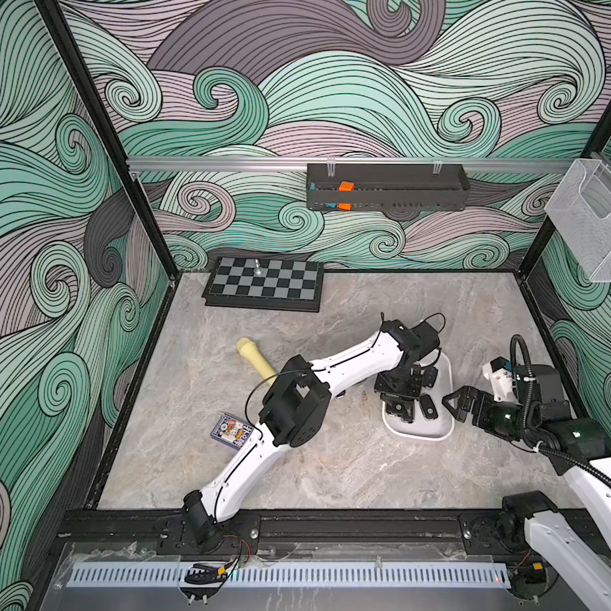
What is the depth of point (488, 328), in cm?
109.3
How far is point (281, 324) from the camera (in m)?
1.10
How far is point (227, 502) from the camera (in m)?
0.63
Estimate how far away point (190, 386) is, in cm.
97.2
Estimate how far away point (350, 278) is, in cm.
122.8
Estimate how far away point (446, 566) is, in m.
0.72
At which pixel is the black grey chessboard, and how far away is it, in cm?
(235, 281), 115.5 cm
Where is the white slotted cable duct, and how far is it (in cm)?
(499, 574), 71.2 cm
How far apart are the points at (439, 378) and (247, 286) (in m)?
0.62
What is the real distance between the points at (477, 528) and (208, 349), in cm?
77.8
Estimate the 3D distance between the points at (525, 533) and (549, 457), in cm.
21.2
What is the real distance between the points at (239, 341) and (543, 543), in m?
0.77
